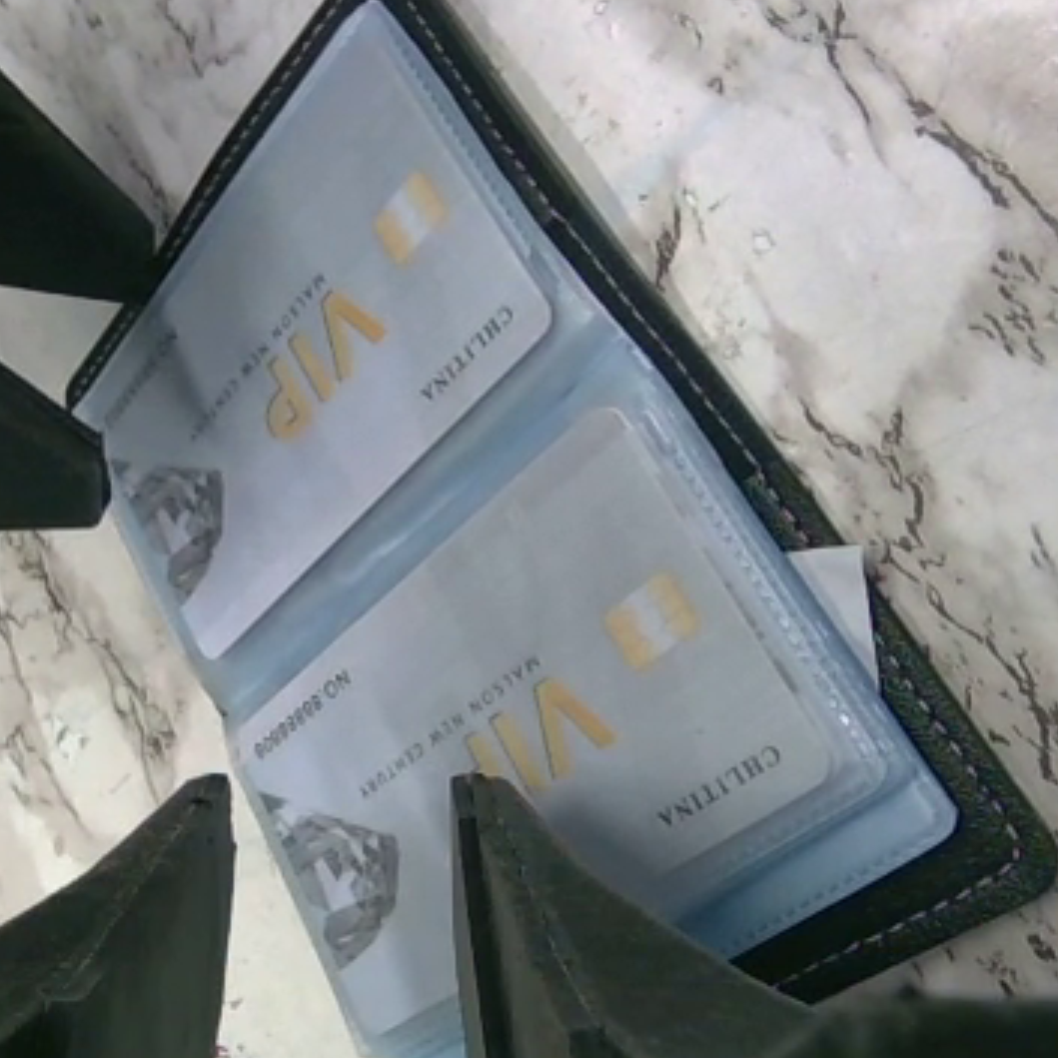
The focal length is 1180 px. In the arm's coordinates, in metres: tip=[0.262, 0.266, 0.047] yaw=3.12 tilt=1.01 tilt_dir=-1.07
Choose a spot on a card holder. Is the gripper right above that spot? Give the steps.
Card holder: at (825, 924)
Where the gripper would land: (451, 780)
Offset right in the picture ≈ 0.051 m
Offset up in the picture ≈ -0.014 m
Picture right, in the arm's axes = (cos(yaw), sin(yaw)) = (cos(3.12), sin(3.12)) = (-1.000, 0.022)
Picture up, in the arm's axes = (-sin(yaw), cos(yaw)) = (-0.022, -1.000)
Move = offset right × picture right + offset up × picture up = 0.051 × (-1.000, 0.022) + (-0.014) × (-0.022, -1.000) = (-0.051, 0.015) m
New position = tip + move = (0.262, 0.266) + (-0.051, 0.015) = (0.211, 0.281) m
Distance to move = √((-0.051)² + 0.015²) = 0.053 m
Lined up (within 0.02 m)? 0.053 ≥ 0.02, so no
